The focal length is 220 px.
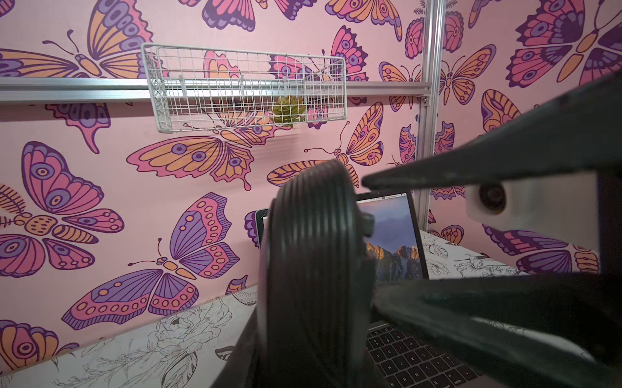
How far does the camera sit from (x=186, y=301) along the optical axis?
1.506 ft

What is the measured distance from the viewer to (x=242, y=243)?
500 mm

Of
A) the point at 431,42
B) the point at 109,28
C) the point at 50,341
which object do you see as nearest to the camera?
the point at 109,28

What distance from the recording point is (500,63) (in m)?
0.51

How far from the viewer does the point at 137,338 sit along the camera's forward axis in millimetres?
375

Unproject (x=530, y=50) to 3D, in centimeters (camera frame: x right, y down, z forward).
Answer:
(44.8, -27.6, 46.6)

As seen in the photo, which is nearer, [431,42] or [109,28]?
[109,28]

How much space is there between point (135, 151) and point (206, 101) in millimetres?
151

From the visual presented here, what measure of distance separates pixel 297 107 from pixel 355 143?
0.28 metres

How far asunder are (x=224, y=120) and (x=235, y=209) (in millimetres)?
178

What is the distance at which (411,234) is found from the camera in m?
0.43

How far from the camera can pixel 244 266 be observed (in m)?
0.51

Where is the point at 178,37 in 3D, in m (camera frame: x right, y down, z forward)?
(-0.238, -0.265, 0.378)

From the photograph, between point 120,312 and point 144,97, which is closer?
point 144,97

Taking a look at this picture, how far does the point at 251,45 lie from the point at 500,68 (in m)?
0.56

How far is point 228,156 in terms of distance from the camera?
45.6cm

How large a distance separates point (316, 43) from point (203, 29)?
0.24 meters

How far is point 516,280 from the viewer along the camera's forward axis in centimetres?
8.6

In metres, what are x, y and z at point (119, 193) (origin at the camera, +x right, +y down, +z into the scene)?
(-0.342, -0.001, 0.374)

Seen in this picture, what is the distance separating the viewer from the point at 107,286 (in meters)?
0.39

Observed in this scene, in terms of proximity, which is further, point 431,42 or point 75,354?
point 431,42

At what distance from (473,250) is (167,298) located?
776 millimetres

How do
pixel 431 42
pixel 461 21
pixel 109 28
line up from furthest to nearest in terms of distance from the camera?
pixel 431 42
pixel 461 21
pixel 109 28
